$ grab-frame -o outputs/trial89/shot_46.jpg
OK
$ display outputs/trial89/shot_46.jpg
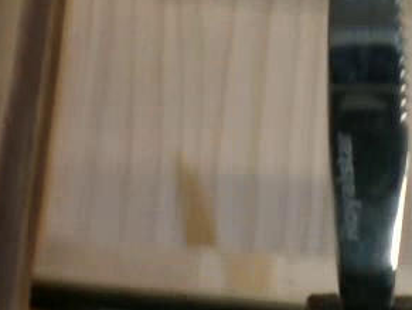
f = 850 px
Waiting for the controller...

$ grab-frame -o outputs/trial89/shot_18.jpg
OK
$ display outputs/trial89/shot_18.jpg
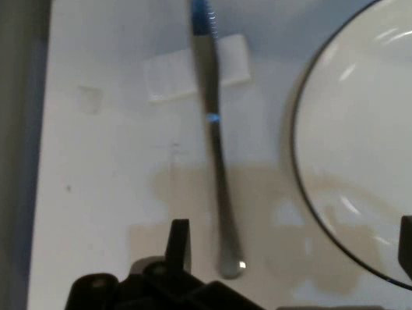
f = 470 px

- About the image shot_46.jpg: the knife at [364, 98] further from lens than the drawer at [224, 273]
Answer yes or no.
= no
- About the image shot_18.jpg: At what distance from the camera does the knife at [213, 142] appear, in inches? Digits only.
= 13
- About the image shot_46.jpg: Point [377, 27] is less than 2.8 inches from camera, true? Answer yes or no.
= no
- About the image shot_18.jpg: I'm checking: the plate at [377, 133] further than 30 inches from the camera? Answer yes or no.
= no
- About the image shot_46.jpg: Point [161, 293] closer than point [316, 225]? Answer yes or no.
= yes
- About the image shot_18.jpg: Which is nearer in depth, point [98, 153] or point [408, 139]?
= point [408, 139]
